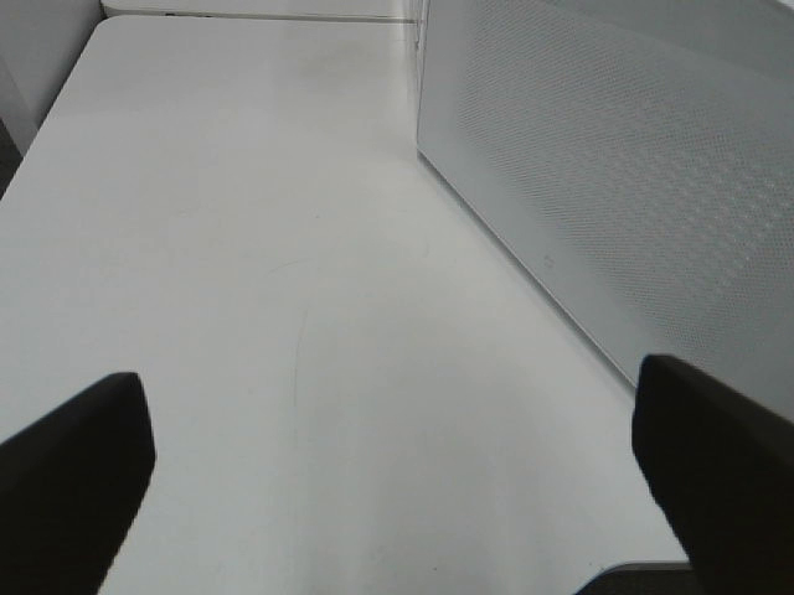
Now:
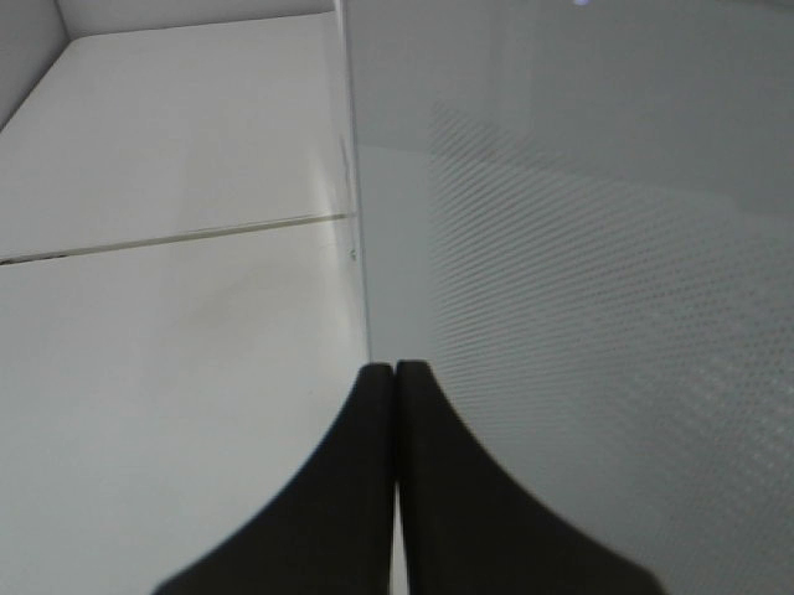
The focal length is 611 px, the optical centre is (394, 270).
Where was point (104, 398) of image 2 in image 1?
[247, 109]
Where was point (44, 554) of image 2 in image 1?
[220, 178]
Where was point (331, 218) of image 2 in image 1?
[403, 21]
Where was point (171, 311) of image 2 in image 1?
[287, 66]
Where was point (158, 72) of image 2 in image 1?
out of view
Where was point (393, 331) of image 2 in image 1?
[435, 77]
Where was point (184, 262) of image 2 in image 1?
[294, 35]
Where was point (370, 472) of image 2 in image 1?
on the gripper
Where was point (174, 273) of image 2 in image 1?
[288, 41]
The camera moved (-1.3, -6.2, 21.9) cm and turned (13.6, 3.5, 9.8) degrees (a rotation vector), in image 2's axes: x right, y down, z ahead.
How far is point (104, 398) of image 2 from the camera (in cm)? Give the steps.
Match in image 1: (247, 109)
Lens distortion: small
Without the rotation = (247, 109) rotated by (-13.6, -3.5, -9.8) degrees = (199, 285)
Shift in y = 285 - 398 = -113 px
Pixels from centre = 285 - 270 = 15 px
Depth = (focal length * move down - pixels from centre * move ahead) / shift = (611 * (-6.2) - 15 * 21.9) / (-113) = (-3788.2 - 328.5) / (-113) = -4116.7 / (-113) = 36.4 cm
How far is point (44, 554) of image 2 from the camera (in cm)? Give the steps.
Match in image 1: (220, 178)
Lens distortion: small
Without the rotation = (220, 178) rotated by (-13.6, -3.5, -9.8) degrees = (178, 358)
Shift in y = 358 - 554 = -196 px
Pixels from centre = 358 - 270 = 88 px
Depth = (focal length * move down - pixels from centre * move ahead) / shift = (611 * (-6.2) - 88 * 21.9) / (-196) = (-3788.2 - 1927.2) / (-196) = -5715.4 / (-196) = 29.2 cm
